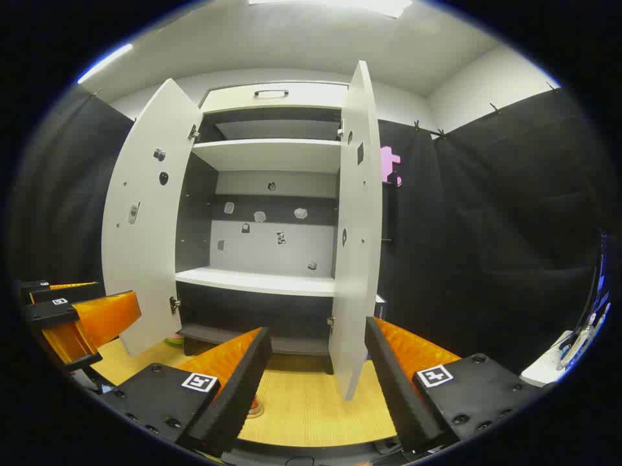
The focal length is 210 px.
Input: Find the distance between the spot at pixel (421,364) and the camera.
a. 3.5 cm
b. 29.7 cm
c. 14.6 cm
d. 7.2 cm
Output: d
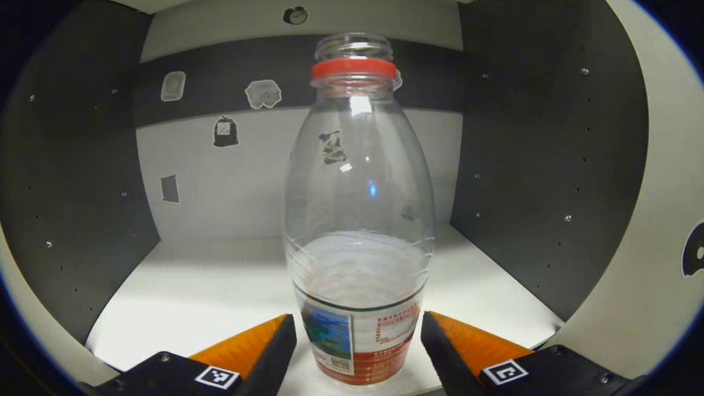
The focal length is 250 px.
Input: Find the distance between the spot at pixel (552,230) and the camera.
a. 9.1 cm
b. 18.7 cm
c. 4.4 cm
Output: b
